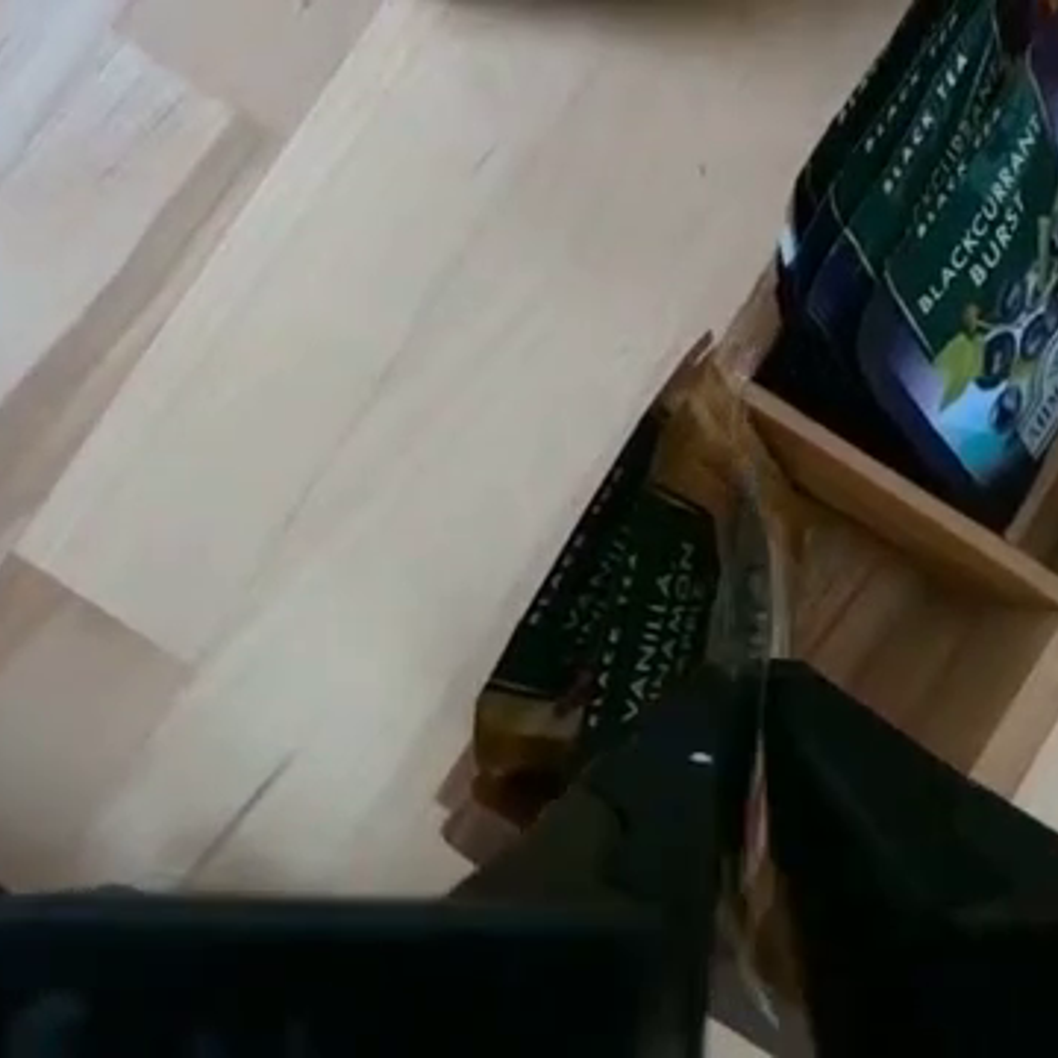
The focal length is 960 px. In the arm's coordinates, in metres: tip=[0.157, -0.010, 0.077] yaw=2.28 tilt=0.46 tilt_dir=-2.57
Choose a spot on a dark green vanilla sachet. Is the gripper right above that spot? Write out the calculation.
Dark green vanilla sachet: pixel (612, 624)
Going straight down, the gripper lands at: (642, 675)
Offset right in the image ≈ -0.010 m
Offset up in the image ≈ 0.010 m
Image right, in the arm's axes = (cos(yaw), sin(yaw)) = (cos(2.28), sin(2.28)) = (-0.651, 0.759)
Image up, in the arm's axes = (-sin(yaw), cos(yaw)) = (-0.759, -0.651)
Move = offset right * image right + offset up * image up = -0.010 * (-0.651, 0.759) + 0.010 * (-0.759, -0.651) = (-0.001, -0.014) m
Target = tip + move = (0.157, -0.010) + (-0.001, -0.014) = (0.156, -0.024) m
Length of the move = sqrt((-0.001)^2 + (-0.014)^2) = 0.014 m
Lined up (within 0.02 m)? 0.014 < 0.02, so yes
